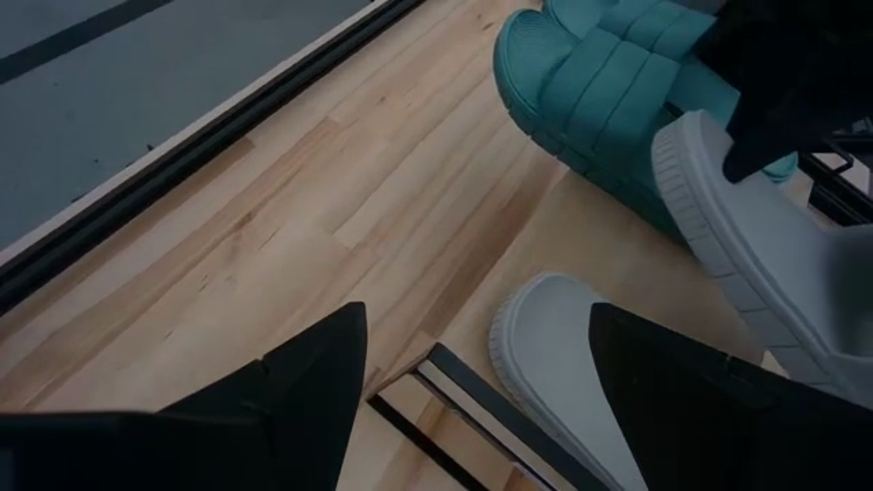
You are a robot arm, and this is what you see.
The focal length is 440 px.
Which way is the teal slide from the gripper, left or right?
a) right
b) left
a
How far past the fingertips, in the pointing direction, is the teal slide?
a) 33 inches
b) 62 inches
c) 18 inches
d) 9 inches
d
